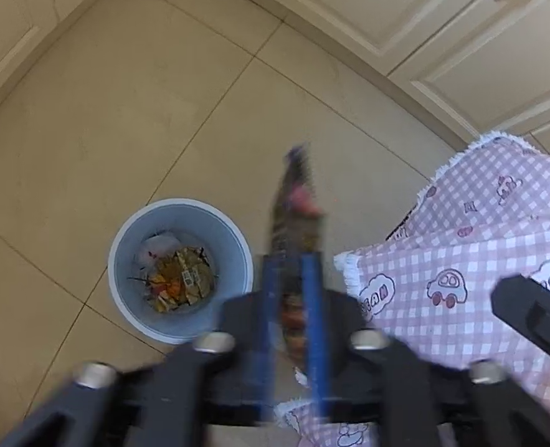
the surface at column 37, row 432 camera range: 5 cm
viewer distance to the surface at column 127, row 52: 90 cm
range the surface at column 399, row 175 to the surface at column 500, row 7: 57 cm
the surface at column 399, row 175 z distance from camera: 109 cm
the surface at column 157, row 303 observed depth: 81 cm
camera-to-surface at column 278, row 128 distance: 100 cm
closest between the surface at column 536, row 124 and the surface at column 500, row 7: the surface at column 500, row 7
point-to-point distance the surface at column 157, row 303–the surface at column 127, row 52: 65 cm
